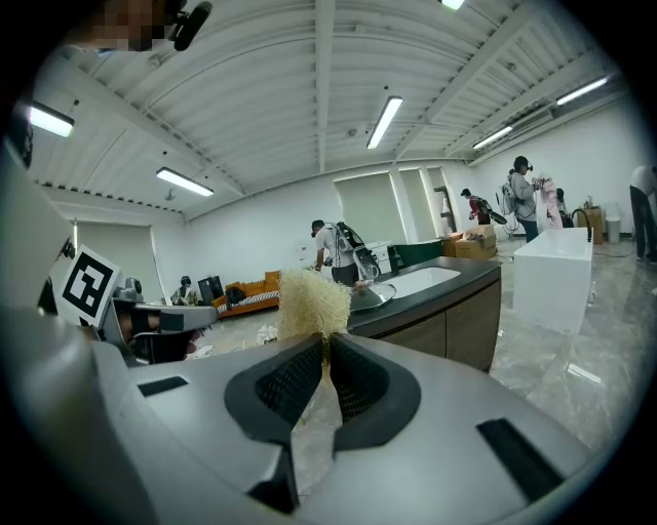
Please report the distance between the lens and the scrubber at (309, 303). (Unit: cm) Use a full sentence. Relative to the camera, the scrubber at (309, 303) sits at a depth of 11.7 cm.
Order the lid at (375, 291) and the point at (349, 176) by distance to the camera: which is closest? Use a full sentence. Of the lid at (375, 291) and the point at (349, 176), the camera is closer to the lid at (375, 291).
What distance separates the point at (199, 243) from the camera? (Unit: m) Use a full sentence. Relative to the camera, the point at (199, 243) sits at a depth of 3.339 m.
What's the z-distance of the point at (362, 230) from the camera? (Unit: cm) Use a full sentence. In this image, the depth of the point at (362, 230) is roughly 363.7 cm.
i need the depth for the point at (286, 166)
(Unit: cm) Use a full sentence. From where the picture was taken, the point at (286, 166) is about 296.1 cm away.
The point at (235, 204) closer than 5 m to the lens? yep
